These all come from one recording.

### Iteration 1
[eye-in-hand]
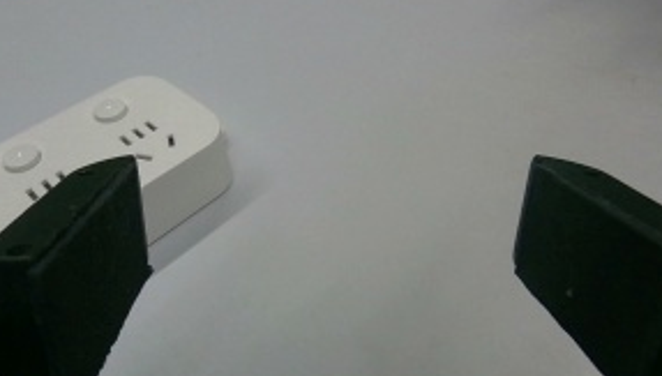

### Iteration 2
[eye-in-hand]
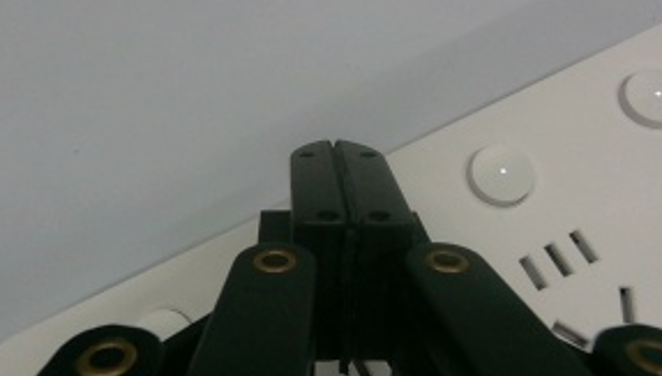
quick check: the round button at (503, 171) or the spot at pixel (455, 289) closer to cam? The spot at pixel (455, 289).
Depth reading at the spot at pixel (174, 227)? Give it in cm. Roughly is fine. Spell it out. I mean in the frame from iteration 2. Fifteen centimetres.
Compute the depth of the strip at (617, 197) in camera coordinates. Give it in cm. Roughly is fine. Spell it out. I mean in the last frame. Twelve centimetres.
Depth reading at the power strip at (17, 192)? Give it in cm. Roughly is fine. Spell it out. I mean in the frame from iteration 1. Nineteen centimetres.
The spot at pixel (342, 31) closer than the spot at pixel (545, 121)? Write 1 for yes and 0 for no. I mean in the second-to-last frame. 0
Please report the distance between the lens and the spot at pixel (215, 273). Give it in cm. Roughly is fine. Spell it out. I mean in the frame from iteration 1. Twenty centimetres.
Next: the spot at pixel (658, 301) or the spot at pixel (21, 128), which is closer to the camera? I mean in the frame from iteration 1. The spot at pixel (658, 301).
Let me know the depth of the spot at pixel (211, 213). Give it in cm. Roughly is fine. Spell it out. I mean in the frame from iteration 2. Fifteen centimetres.
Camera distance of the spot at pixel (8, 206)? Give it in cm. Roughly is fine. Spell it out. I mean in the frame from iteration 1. Eighteen centimetres.
